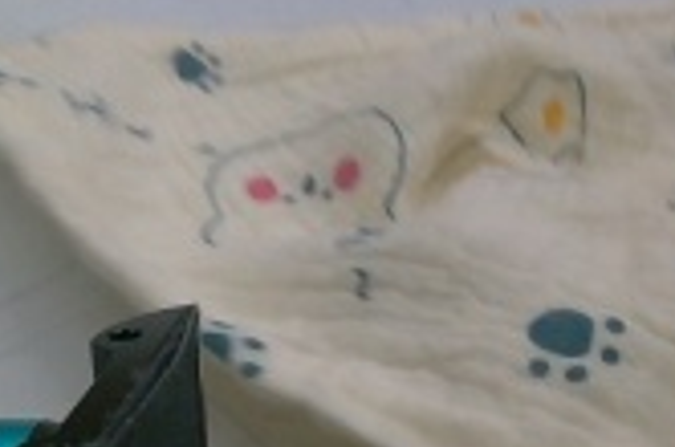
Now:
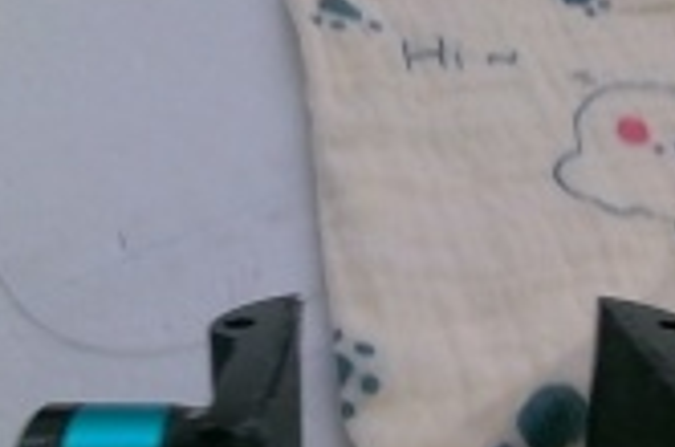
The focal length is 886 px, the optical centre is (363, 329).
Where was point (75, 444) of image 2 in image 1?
on the gripper
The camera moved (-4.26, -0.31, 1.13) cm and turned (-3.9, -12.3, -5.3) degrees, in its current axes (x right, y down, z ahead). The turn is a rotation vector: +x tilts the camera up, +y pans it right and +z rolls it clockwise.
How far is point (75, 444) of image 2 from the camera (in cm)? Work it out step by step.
Same point in image 1: it moves with the camera, so can't triangulate
Depth ≈ 7.8 cm
